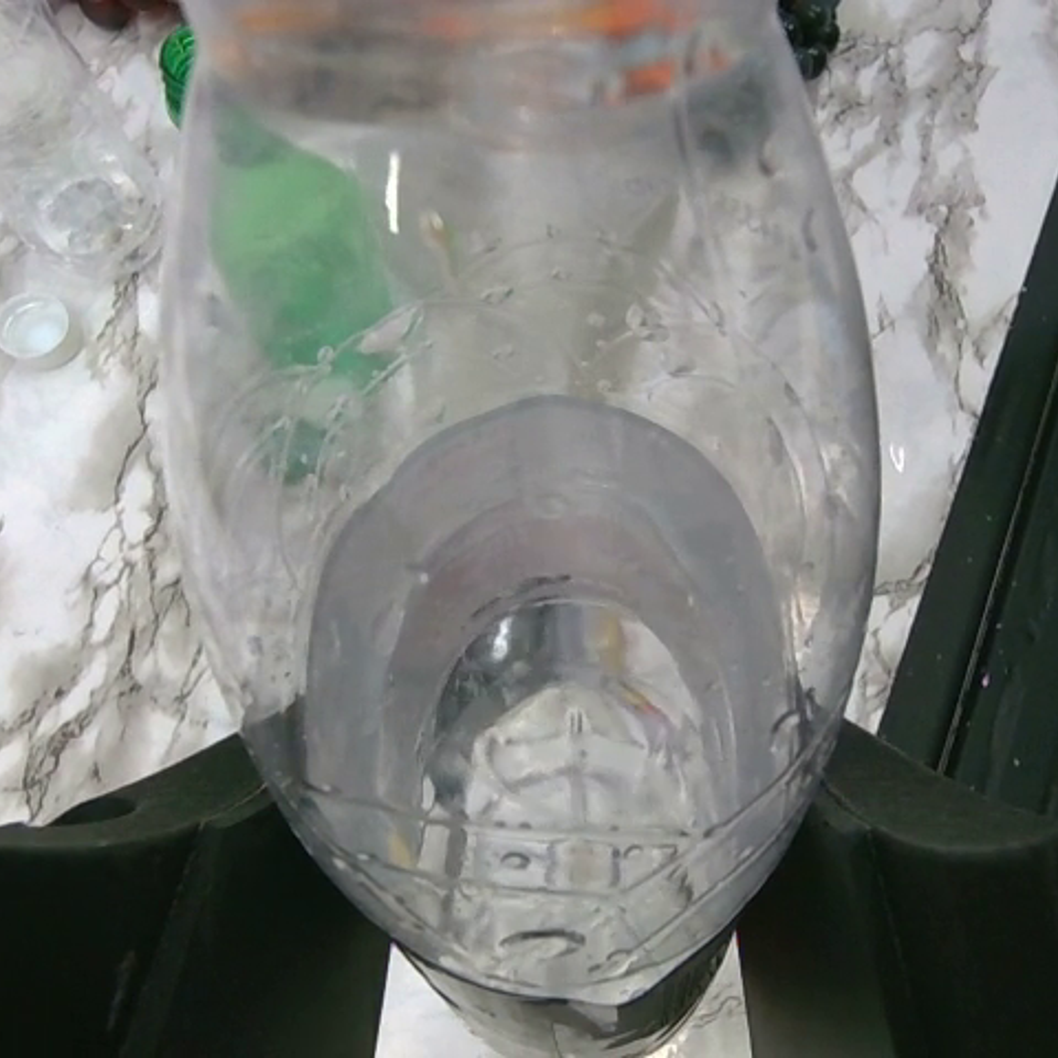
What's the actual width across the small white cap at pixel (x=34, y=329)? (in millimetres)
Probably around 32 mm.

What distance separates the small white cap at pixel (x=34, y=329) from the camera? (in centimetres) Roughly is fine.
38 cm.

